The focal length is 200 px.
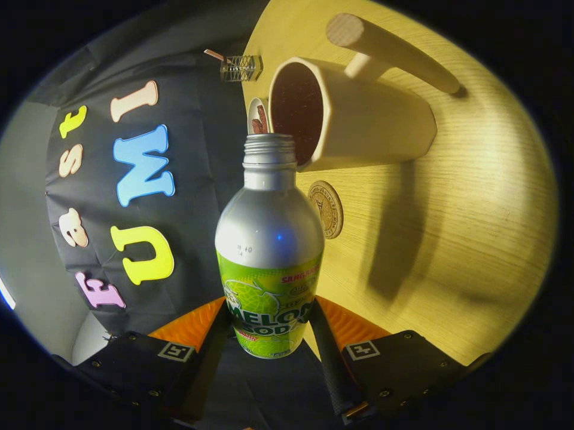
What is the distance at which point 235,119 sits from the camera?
2.178ft

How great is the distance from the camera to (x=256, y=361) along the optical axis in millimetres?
635

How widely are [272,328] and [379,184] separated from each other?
0.175m

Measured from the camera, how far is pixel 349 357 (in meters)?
0.060

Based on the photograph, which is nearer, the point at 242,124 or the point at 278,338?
the point at 278,338

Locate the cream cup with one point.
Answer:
[361,122]

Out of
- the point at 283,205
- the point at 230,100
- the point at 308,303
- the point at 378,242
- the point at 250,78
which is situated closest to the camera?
the point at 283,205

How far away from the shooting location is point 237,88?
632 mm

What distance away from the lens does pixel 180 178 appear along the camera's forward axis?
0.644m

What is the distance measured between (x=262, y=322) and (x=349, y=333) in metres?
0.052

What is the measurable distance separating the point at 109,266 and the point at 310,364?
1060mm

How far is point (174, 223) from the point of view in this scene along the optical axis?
0.662m

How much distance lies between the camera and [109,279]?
1.943 ft

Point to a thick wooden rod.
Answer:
(391, 51)

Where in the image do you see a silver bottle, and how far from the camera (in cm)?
[269,239], 8.4 cm

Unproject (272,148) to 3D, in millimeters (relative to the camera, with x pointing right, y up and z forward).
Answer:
(-6, 35, 84)

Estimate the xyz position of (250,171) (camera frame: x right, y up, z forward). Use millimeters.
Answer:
(-17, 24, 90)

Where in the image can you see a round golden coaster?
[326,209]

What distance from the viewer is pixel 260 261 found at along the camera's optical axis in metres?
0.084

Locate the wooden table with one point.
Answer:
(469,227)

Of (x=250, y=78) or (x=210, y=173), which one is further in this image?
(x=210, y=173)

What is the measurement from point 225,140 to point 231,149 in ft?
0.168

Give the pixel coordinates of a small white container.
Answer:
[255, 114]
